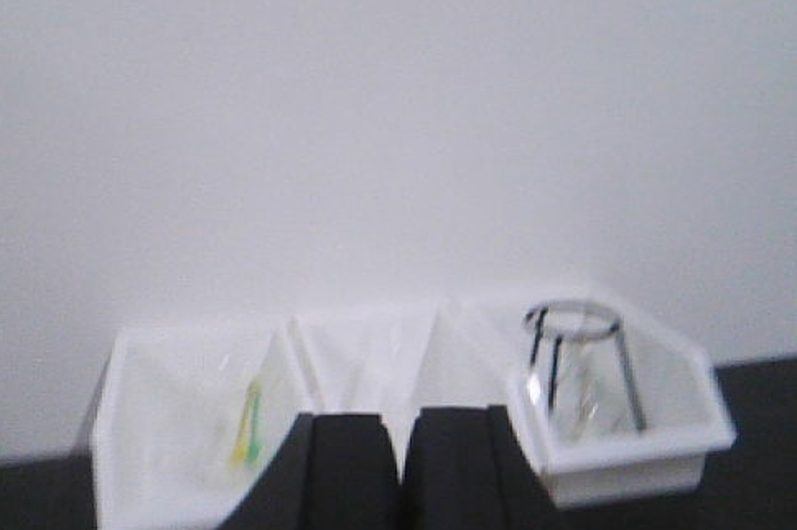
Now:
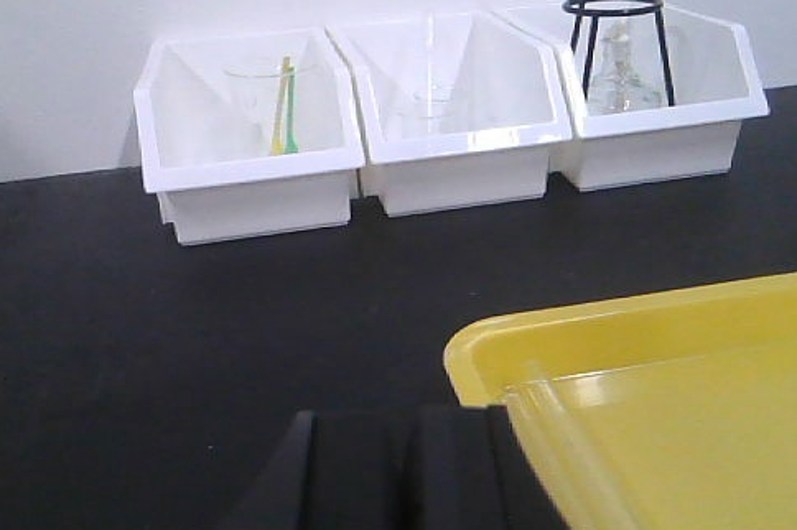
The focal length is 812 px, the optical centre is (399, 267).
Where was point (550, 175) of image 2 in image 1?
hidden
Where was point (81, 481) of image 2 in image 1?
out of view
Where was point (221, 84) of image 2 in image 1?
[184, 372]
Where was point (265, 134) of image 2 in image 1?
[226, 434]
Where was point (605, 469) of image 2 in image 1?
out of view
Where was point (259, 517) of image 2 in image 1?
on the gripper
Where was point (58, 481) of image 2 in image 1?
out of view
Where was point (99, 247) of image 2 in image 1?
out of view
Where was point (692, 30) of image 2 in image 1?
[653, 342]
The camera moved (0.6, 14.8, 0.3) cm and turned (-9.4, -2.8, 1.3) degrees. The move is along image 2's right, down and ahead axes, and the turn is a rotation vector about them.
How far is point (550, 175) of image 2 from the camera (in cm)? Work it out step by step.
Match in image 1: hidden, so can't triangulate
Depth by eye ≈ 69.6 cm
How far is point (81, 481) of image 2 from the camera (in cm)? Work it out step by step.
Match in image 1: out of view, so can't triangulate
Depth by eye ≈ 38.7 cm
